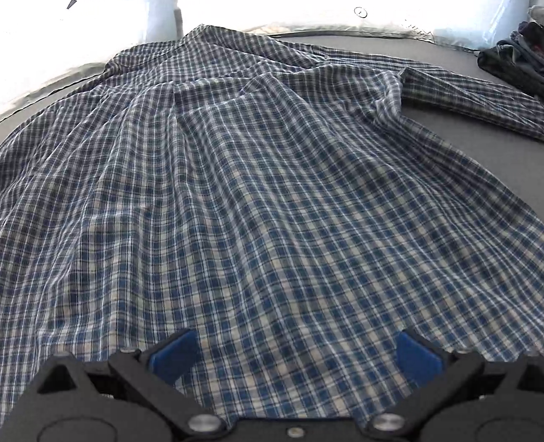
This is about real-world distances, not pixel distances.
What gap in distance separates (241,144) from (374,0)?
0.562 metres

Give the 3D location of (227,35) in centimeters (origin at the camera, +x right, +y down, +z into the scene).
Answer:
(-7.2, -28.6, 41.7)

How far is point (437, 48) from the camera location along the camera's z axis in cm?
54.8

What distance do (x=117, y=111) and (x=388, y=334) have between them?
1.131 ft

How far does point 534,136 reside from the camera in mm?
289

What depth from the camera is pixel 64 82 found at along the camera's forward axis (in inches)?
18.79

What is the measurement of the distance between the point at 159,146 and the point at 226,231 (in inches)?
4.95

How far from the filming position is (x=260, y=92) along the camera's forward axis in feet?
0.935

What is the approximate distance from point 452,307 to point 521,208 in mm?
114

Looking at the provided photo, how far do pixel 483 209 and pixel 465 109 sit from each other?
0.550 feet

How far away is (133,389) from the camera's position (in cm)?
6.6

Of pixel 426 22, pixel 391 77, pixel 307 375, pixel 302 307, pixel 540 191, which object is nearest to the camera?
pixel 307 375

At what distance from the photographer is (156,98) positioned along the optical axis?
1.006 ft

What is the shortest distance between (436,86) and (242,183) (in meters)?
0.264

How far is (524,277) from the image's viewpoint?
0.154 meters

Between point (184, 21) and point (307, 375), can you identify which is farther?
point (184, 21)

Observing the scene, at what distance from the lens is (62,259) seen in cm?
17.9

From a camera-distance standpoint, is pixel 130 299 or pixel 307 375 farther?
pixel 130 299

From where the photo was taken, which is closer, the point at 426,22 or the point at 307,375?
the point at 307,375

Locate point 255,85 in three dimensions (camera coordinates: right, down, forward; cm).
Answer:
(-1.9, -14.0, 30.1)

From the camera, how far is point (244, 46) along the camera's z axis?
0.407 m

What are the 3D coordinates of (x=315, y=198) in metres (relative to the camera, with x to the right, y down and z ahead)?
(0.029, -0.015, 0.209)

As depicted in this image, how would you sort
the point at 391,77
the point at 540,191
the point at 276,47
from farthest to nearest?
1. the point at 276,47
2. the point at 391,77
3. the point at 540,191
